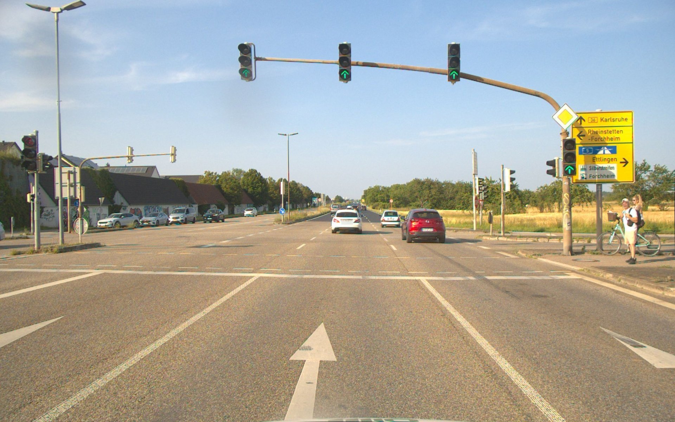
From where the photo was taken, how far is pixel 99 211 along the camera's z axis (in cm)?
6586

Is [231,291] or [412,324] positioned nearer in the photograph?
[412,324]

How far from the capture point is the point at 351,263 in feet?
55.5

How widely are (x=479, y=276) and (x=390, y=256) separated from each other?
5.96 metres

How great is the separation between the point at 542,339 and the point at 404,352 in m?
1.93

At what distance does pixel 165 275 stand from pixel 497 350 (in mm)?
9025

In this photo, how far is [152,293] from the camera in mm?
10402

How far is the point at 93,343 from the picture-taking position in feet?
21.4

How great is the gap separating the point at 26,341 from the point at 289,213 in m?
50.9

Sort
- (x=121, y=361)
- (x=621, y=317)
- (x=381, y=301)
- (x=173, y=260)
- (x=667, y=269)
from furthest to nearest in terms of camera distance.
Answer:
(x=173, y=260) > (x=667, y=269) > (x=381, y=301) > (x=621, y=317) > (x=121, y=361)

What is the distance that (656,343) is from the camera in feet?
22.7

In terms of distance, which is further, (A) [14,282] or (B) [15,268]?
(B) [15,268]

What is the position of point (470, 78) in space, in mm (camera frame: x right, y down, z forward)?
(4090, -3946, 18193)

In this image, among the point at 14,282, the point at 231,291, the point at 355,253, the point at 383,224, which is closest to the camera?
the point at 231,291

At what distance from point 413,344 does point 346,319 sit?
67.0 inches

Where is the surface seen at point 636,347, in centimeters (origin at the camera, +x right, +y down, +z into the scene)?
(343, 156, 662)

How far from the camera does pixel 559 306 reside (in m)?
9.42

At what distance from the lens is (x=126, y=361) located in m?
5.78

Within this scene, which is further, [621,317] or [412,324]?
[621,317]

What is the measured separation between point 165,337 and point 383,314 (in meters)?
3.28

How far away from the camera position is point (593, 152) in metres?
18.6

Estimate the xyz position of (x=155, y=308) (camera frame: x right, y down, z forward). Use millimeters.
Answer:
(-2902, 1493, 8792)

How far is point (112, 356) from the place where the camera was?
5.90 m
